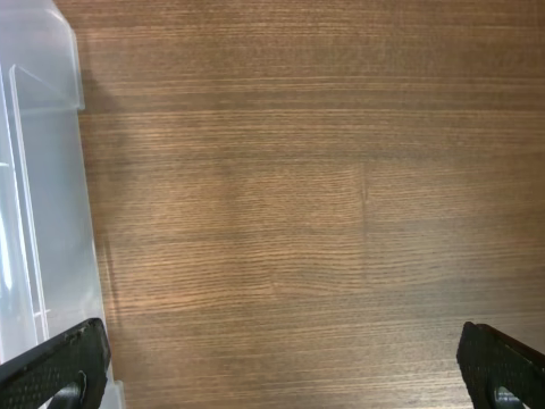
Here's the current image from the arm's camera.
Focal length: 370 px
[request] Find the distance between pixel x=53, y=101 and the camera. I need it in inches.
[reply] Roughly 8.9 inches
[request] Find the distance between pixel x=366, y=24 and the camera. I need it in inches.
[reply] Roughly 11.6 inches
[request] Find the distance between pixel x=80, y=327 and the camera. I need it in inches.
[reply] Roughly 3.4 inches
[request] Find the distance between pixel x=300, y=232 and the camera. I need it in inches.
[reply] Roughly 11.3 inches
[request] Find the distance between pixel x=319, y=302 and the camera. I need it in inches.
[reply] Roughly 11.3 inches
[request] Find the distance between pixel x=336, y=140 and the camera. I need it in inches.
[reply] Roughly 11.4 inches
